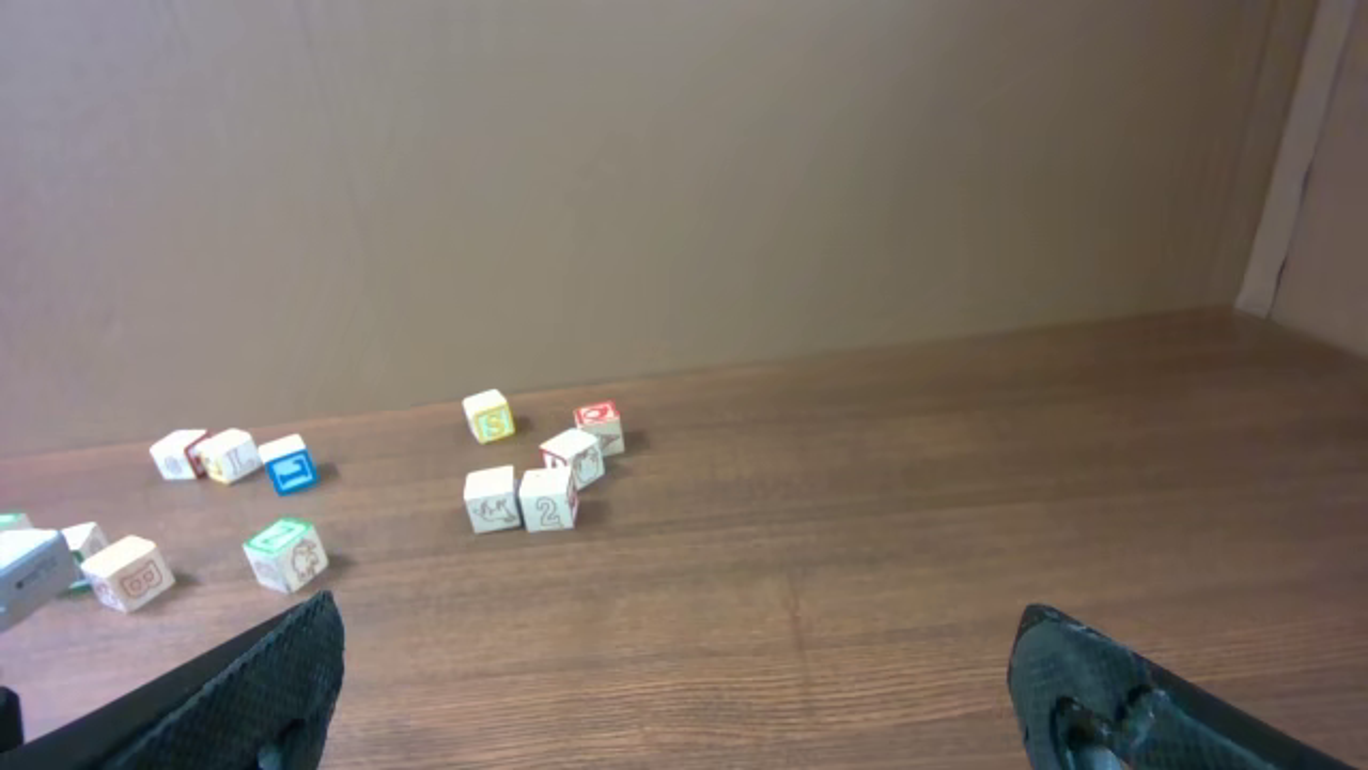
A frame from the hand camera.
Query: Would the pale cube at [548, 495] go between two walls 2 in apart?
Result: Yes.
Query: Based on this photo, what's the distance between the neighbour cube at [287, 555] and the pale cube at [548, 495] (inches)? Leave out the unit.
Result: 6.1
